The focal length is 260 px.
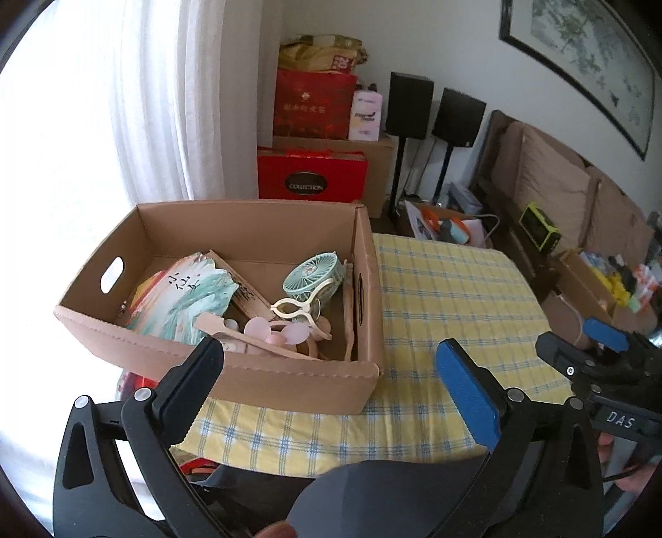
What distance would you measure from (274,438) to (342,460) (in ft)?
0.244

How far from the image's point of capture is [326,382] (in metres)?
0.177

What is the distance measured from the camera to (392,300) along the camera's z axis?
377 mm

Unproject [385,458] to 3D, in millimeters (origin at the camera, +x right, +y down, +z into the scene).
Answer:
(60, 199, 207)

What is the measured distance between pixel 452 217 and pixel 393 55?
2.328ft

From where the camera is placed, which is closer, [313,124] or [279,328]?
[279,328]

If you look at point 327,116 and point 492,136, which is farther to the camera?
point 492,136

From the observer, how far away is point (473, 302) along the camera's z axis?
1.245 ft

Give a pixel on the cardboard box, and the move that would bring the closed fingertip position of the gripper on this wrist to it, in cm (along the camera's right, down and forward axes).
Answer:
(248, 372), offset (-6.0, 4.4, 4.2)

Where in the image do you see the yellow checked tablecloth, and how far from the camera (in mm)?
(447, 289), 399 mm

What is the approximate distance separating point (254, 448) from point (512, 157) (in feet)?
4.224

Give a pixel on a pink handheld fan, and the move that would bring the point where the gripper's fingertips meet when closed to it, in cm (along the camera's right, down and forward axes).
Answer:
(277, 335), offset (-5.2, 3.6, 12.5)

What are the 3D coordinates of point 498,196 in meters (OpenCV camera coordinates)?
(0.734, -0.307, 0.892)

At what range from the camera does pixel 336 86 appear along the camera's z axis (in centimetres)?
60.2

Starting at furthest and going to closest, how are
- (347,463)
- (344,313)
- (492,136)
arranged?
(492,136)
(344,313)
(347,463)

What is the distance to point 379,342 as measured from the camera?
0.193m

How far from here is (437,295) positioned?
1.277ft

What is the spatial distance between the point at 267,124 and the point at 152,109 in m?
0.386

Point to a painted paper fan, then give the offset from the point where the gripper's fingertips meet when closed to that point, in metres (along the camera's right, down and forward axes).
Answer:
(186,306), offset (-0.189, 0.017, 0.170)

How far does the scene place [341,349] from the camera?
0.964ft

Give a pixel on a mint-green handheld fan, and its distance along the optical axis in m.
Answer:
(310, 277), 0.323 m

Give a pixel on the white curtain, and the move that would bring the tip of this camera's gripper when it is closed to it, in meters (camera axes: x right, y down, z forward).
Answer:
(157, 103), offset (-0.268, -0.293, 0.141)

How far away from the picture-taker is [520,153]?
2.609 feet
